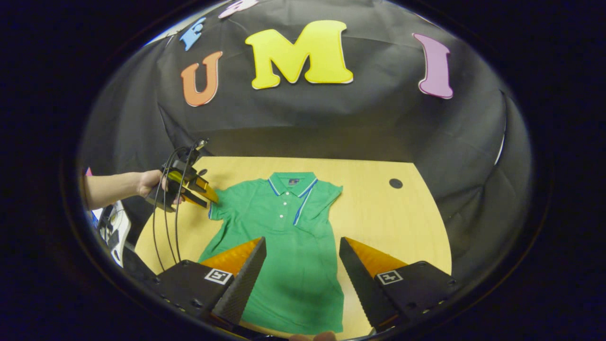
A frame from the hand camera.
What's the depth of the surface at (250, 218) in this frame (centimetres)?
41.2 cm
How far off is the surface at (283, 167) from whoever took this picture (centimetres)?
61.7 cm
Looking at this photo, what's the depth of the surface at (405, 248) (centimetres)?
27.6 cm
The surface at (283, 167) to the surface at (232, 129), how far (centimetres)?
29.2 cm
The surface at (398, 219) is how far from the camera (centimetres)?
35.8 cm
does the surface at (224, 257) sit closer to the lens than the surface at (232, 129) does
yes
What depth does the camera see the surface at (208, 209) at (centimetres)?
43.5 cm
